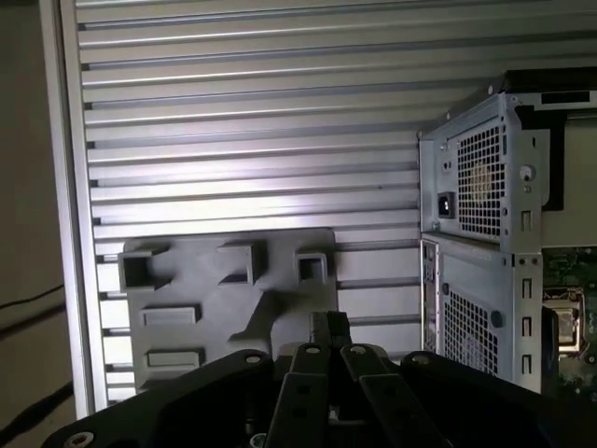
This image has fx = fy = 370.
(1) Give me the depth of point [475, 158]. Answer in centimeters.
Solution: 27.4
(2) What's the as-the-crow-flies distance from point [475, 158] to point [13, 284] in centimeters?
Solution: 144.1
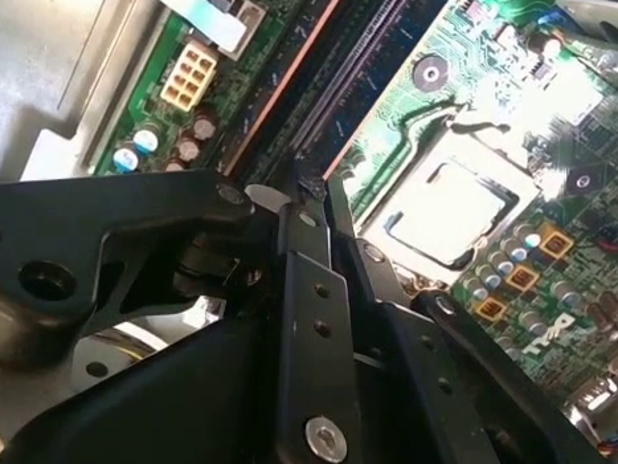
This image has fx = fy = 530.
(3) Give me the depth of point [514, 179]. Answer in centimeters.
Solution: 19.1
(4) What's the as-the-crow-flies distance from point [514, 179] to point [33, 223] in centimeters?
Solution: 16.4
